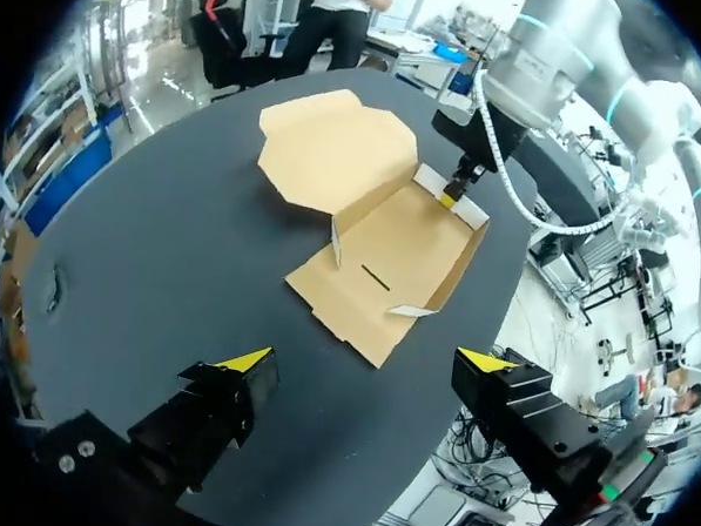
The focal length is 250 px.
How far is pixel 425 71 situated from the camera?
8.551 feet

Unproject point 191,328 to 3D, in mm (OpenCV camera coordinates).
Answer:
(-171, 68, 220)

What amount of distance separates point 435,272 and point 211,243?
0.29m

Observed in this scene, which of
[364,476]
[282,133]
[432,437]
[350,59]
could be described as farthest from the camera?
[350,59]

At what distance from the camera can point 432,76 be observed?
8.662 ft

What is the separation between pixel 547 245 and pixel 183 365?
1973mm

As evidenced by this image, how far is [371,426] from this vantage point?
0.22 metres

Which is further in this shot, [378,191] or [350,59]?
[350,59]

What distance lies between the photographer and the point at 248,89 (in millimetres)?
454

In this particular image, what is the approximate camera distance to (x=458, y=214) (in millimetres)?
374

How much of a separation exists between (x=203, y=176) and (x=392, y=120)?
1.045ft

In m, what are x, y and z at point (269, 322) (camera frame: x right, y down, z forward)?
(-0.085, 0.062, 0.245)

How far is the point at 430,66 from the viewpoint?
2524 mm

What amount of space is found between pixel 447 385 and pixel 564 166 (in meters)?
1.26

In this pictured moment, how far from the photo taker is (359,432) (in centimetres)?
21.1

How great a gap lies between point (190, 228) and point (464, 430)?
3.719 feet

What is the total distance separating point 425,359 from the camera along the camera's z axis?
0.26m

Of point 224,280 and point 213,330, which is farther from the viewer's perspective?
point 224,280

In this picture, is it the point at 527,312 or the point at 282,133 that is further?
the point at 527,312

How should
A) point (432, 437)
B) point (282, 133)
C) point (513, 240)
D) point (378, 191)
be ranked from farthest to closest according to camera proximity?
point (513, 240)
point (378, 191)
point (282, 133)
point (432, 437)

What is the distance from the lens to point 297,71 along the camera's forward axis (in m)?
1.18

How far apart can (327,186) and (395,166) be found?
120mm

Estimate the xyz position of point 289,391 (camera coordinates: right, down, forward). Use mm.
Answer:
(-62, 127, 217)
